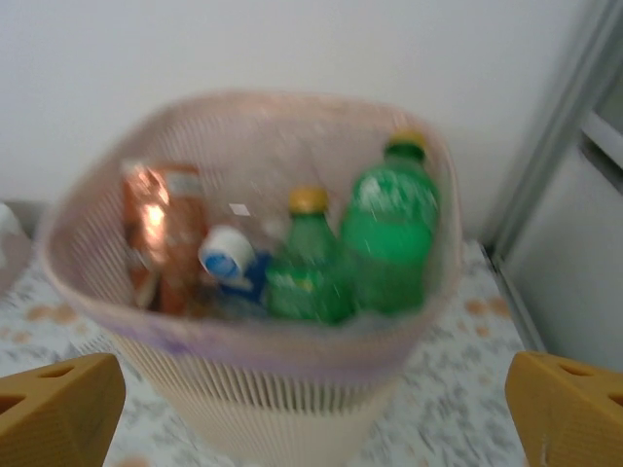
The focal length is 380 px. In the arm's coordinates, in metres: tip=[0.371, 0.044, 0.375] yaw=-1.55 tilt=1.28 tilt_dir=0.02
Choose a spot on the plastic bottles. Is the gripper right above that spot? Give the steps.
Plastic bottles: pixel (389, 233)
Spot straight below the gripper: below the picture
Offset right in the picture ≈ 0.049 m
Offset up in the picture ≈ 0.130 m
Picture right, in the arm's axes = (cos(yaw), sin(yaw)) = (cos(-1.55), sin(-1.55)) = (0.021, -1.000)
Picture up, in the arm's axes = (-sin(yaw), cos(yaw)) = (1.000, 0.021)
Move = offset right * picture right + offset up * picture up = 0.049 * (0.021, -1.000) + 0.130 * (1.000, 0.021) = (0.131, -0.046) m
New position = tip + move = (0.371, 0.044) + (0.131, -0.046) = (0.502, -0.002) m
Length of the move = sqrt(0.131^2 + (-0.046)^2) = 0.139 m
Lined up (within 0.02 m)? 0.139 >= 0.02, so no
